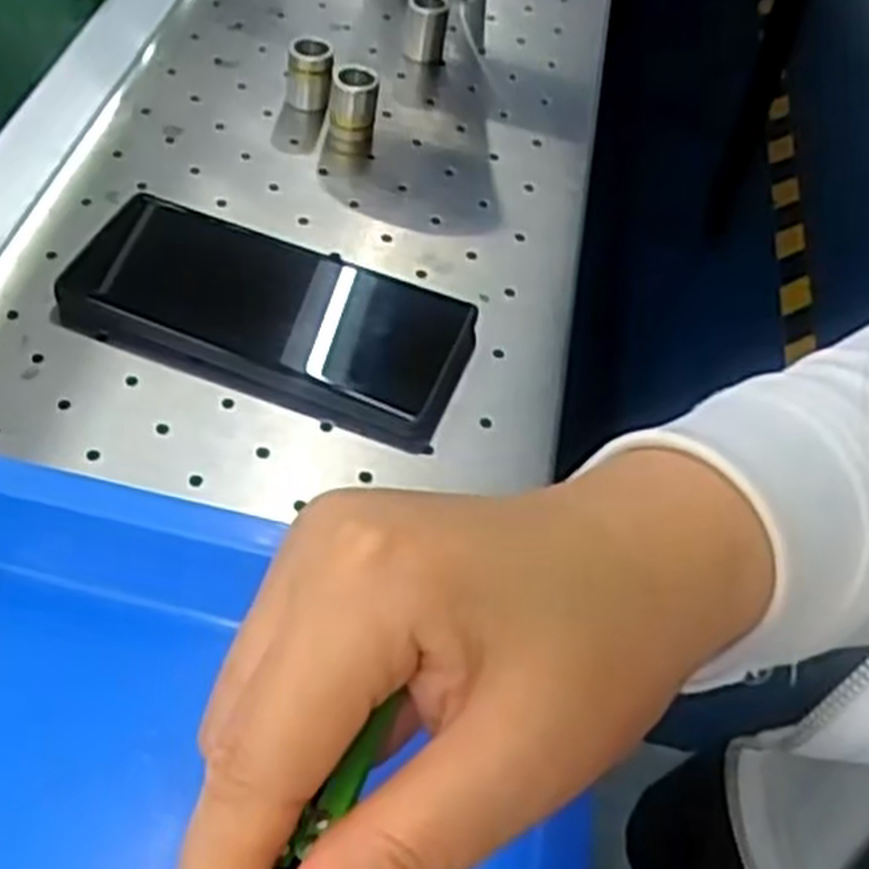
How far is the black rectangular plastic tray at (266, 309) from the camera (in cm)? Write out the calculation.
Opposite edges: (81, 250), (456, 385)
Actual size ≈ 16.5 cm
Size in the image = √((456 - 81)² + (385 - 250)²) = 399 px
Focal length ≈ 1030 px
Depth = focal length · actual size / size in the image = 1030 · 16.5 / 399 = 42.6 cm
